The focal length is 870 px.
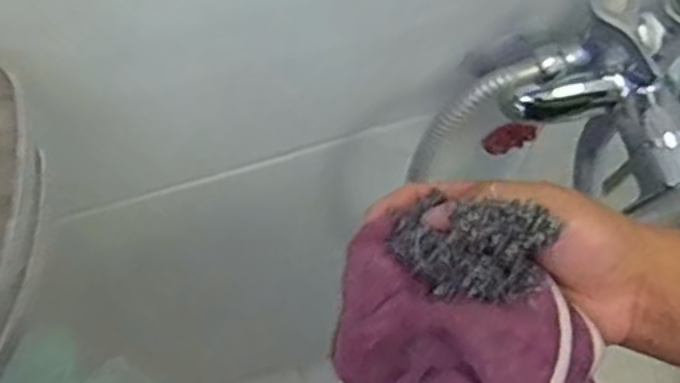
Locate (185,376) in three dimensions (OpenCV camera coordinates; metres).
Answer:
(-0.262, 0.315, 1.448)

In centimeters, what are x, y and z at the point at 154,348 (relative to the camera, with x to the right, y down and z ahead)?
(-31.1, 26.5, 143.8)

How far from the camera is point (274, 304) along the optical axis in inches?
58.02

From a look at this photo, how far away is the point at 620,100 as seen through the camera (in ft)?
1.97

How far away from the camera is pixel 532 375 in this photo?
0.39 meters

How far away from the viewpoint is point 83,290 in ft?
4.62

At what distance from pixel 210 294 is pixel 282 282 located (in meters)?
0.12

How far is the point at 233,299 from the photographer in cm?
146.7

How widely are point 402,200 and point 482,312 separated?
0.252 ft

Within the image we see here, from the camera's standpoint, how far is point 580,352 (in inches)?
15.84

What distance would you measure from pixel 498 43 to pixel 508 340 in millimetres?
276

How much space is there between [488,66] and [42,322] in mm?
364

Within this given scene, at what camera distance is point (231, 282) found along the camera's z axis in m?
1.46

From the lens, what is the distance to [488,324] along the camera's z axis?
0.38 m

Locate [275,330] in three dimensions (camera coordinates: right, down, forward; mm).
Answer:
(-110, 240, 1476)

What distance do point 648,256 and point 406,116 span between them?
28.7 cm

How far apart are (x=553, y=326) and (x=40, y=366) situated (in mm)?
369

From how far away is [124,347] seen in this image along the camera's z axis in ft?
4.67
